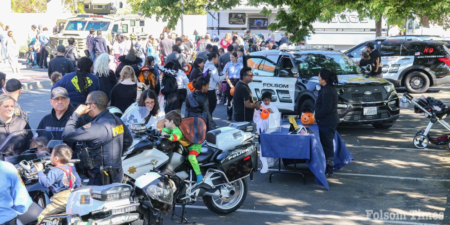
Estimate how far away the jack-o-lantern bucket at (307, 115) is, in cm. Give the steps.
Opposite edges: (307, 108), (307, 125)
Actual span ≈ 30.5 cm
Span in pixels = 125 - 108 = 17 px
Focal length ≈ 460 px
Depth = focal length × actual span / span in pixels = 460 × 30.5 / 17 = 825.3 cm
